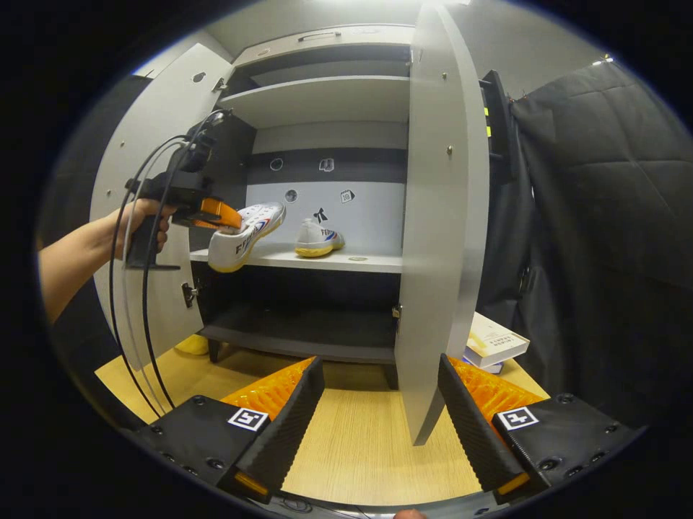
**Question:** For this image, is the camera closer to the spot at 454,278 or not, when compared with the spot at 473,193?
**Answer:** No

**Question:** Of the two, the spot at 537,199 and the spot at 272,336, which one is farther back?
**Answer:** Farther: the spot at 537,199

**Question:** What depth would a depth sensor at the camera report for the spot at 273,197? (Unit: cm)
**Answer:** Depth: 65.2 cm.

